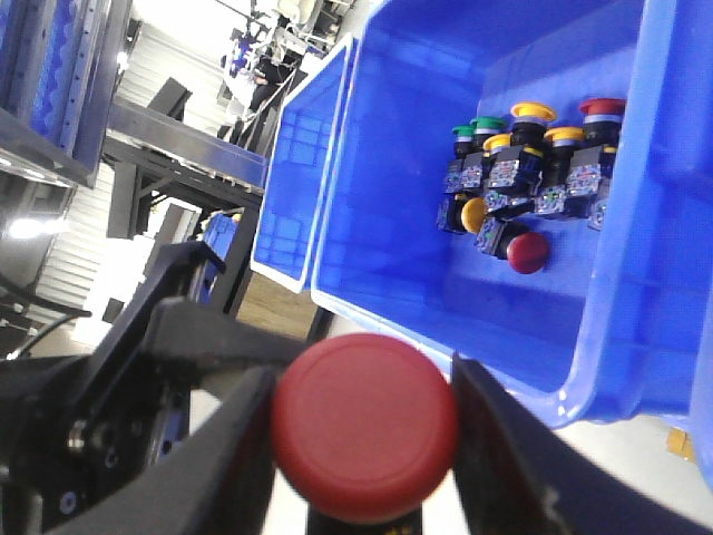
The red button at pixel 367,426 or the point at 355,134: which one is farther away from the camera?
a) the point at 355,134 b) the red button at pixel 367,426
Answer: a
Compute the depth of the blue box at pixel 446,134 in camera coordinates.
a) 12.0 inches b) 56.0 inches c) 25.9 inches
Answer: c
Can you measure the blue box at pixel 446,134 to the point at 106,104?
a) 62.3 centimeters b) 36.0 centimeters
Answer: a
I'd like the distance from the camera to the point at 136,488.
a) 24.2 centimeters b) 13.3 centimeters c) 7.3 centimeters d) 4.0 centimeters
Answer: c
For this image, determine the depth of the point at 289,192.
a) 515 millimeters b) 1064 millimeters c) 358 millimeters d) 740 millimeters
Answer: b
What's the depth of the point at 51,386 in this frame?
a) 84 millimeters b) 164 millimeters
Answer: b
